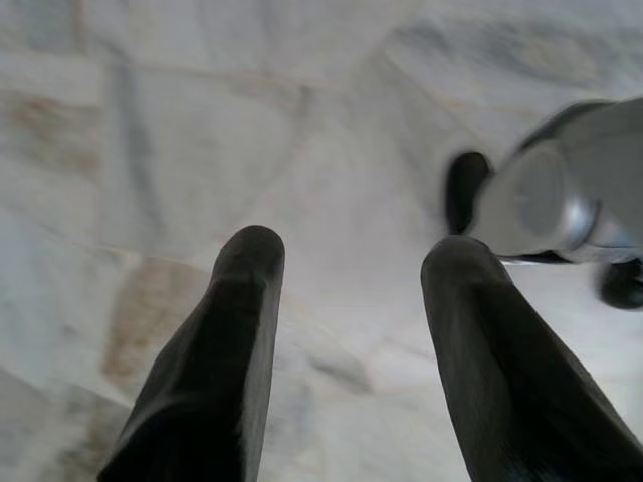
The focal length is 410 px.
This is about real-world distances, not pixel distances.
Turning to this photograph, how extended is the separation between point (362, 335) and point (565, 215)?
469mm

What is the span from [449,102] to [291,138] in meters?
0.242

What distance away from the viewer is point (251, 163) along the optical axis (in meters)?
0.667

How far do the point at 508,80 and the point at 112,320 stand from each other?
823 millimetres

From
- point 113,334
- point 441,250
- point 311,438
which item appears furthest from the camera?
point 113,334

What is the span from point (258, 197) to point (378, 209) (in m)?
0.194

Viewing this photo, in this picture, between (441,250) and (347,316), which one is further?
(347,316)

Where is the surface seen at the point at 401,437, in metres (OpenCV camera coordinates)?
(0.134, 0.333, 0.708)

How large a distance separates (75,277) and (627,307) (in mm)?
955

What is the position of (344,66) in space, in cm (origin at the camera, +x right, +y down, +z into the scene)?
(3.1, -26.5, 61.8)

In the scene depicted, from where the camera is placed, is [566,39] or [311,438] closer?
[566,39]

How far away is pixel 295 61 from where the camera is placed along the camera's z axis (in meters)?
0.627

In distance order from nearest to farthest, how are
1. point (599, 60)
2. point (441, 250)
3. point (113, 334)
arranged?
point (441, 250) → point (599, 60) → point (113, 334)

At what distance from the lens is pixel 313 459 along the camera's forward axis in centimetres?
74.5

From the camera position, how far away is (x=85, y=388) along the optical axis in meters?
0.853

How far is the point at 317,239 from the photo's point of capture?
66.9cm

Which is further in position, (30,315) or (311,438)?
(30,315)

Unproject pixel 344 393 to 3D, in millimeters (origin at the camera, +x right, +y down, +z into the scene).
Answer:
(35, 257, 709)

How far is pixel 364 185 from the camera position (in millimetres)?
643

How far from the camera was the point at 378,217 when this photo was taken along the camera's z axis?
0.648 meters

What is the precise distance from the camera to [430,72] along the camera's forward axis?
60.0 centimetres

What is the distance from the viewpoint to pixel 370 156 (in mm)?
634

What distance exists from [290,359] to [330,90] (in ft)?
1.467
